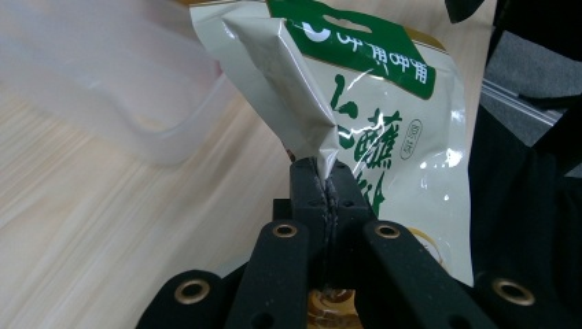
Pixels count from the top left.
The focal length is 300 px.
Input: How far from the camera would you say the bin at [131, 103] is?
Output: The depth is 8.8 inches.
